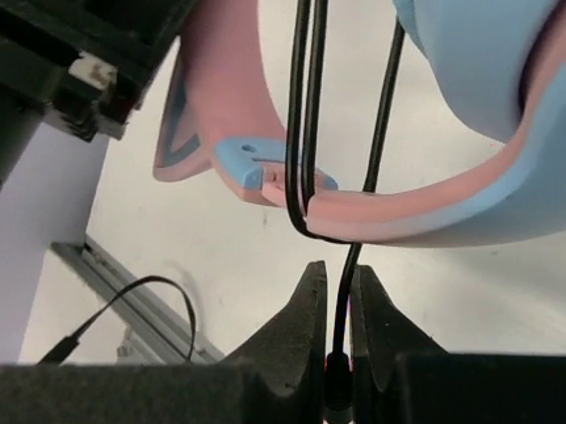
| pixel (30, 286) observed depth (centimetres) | 64 |
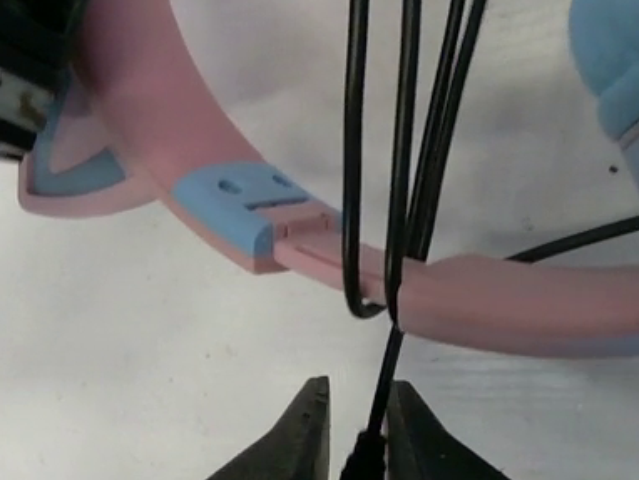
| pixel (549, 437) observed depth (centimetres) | 16 |
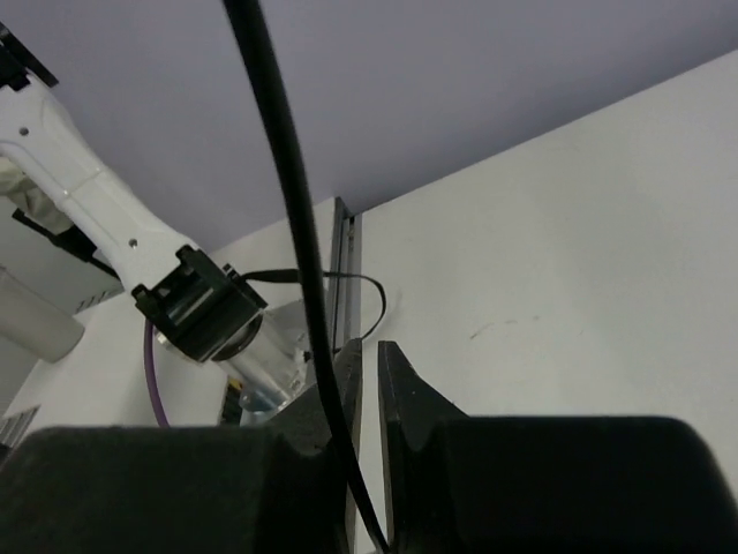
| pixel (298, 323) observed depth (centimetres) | 50 |
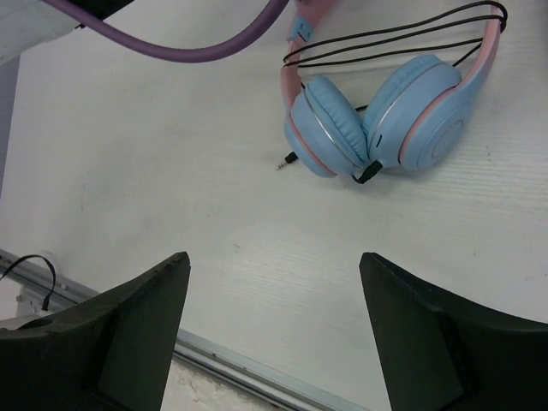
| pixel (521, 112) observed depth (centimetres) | 26 |
